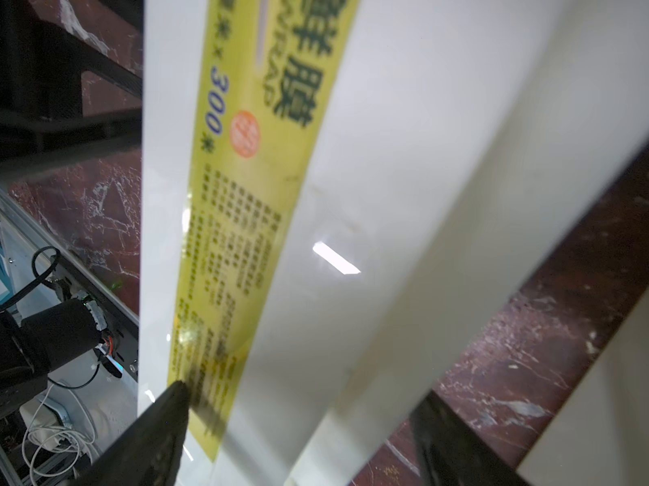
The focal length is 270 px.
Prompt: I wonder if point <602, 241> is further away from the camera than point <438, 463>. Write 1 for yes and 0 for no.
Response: 1

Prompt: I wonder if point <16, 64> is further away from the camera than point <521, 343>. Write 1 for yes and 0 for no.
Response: 0

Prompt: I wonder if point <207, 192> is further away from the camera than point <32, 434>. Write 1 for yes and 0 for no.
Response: 0

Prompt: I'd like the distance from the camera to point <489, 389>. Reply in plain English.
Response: 14.6cm from the camera.

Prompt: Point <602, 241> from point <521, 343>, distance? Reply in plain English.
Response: About 5.0cm.

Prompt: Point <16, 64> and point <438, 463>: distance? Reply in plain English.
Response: It's about 14.4cm.

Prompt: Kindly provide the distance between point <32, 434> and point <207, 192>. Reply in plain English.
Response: Approximately 85.7cm.

